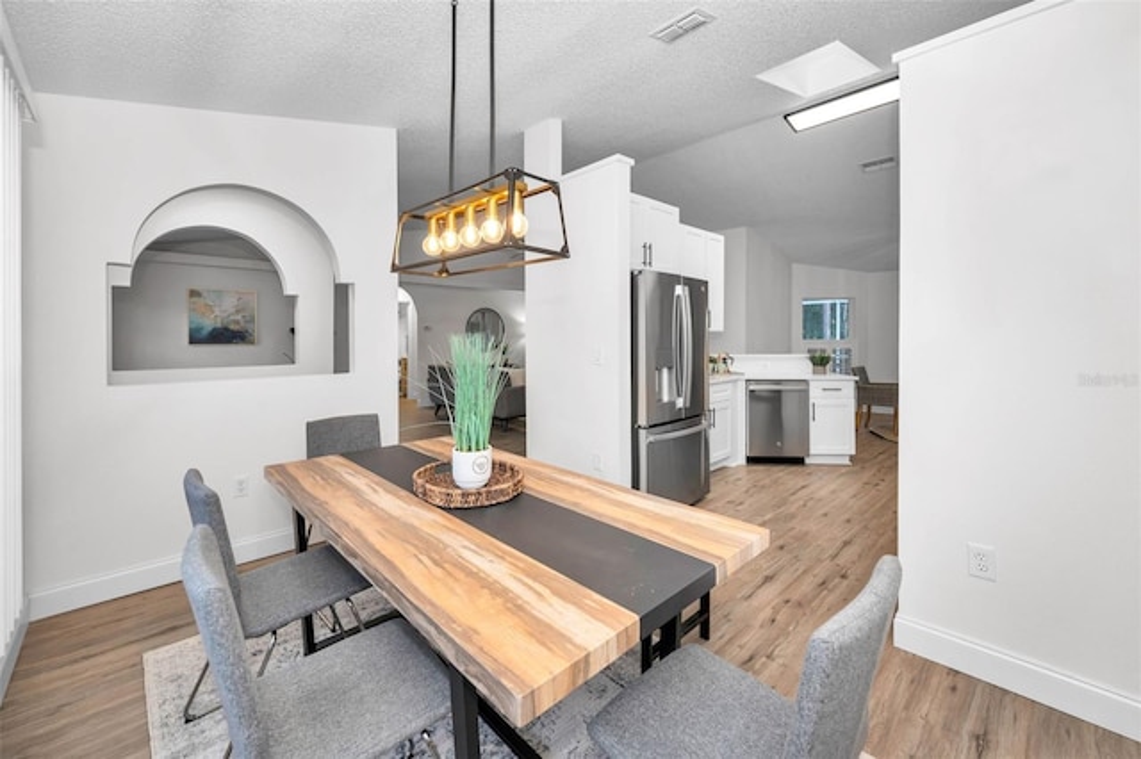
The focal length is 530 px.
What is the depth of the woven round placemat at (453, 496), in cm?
179.1
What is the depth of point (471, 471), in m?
1.81
